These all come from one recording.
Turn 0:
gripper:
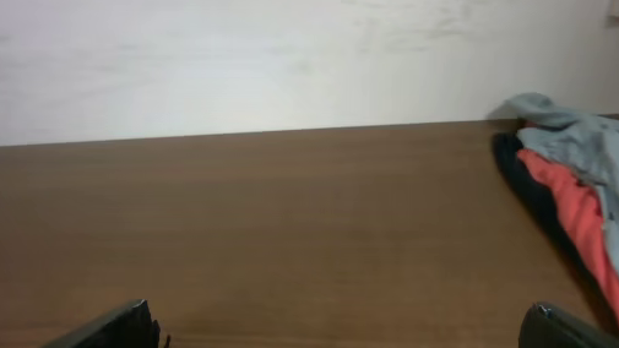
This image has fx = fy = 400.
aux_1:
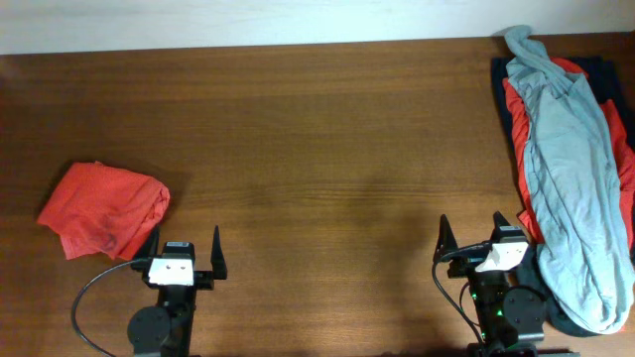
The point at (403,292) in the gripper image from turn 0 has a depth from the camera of 31.7 cm.
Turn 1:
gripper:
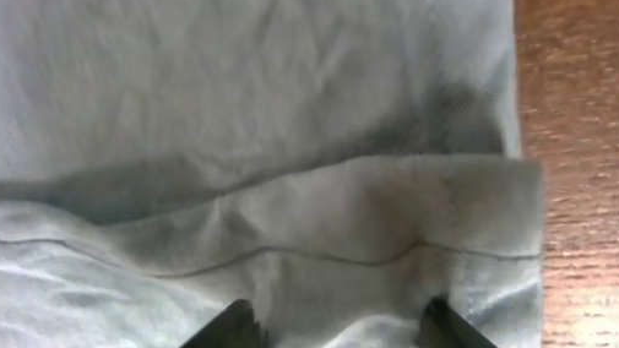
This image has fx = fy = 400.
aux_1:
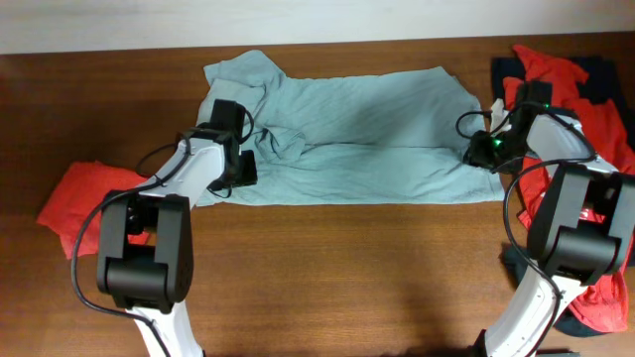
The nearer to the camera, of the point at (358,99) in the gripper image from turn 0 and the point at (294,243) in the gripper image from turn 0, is the point at (294,243) in the gripper image from turn 0.
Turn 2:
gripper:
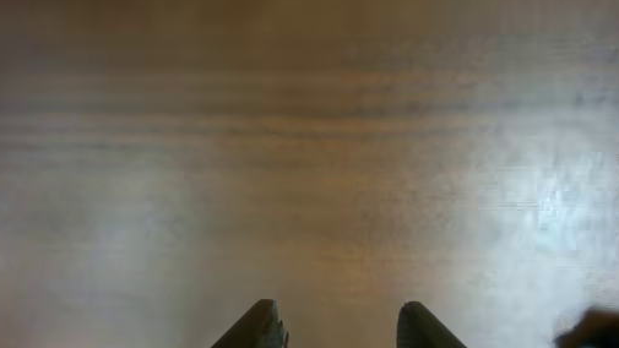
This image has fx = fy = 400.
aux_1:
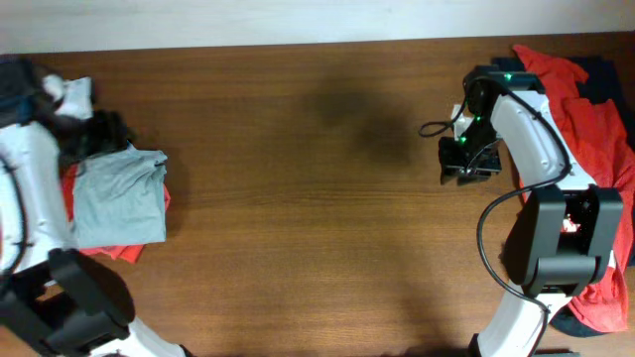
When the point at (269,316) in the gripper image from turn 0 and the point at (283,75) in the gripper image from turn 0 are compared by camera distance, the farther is the point at (283,75) in the gripper image from turn 0.
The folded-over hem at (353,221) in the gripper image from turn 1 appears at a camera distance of 9.7 cm.
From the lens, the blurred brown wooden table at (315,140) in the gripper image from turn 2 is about 17.2 cm away.
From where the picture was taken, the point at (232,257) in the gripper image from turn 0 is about 38.2 cm away.
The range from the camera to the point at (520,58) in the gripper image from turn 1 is 7.7 cm.
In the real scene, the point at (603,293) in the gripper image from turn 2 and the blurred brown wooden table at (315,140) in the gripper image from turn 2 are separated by 16.7 cm, point to point.
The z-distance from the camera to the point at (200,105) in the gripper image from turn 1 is 10.4 cm.
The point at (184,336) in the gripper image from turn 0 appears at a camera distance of 30.9 cm.
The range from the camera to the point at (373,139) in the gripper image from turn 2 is 16.6 cm.
